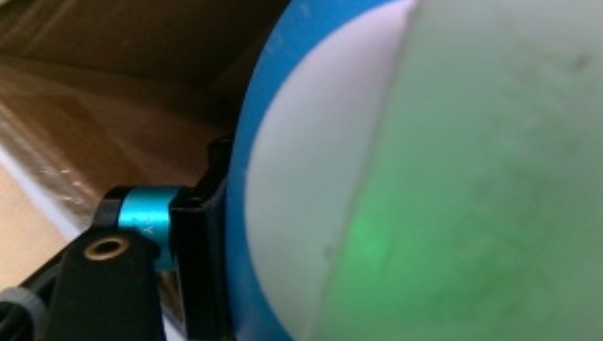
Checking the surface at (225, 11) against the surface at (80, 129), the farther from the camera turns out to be the surface at (225, 11).
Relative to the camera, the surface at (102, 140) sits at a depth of 11.2 cm.
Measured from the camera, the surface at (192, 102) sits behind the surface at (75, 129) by 9.2 cm.
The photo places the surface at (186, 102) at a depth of 19.0 cm.
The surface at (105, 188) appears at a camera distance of 8.2 cm.
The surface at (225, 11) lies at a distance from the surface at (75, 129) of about 8.9 cm.
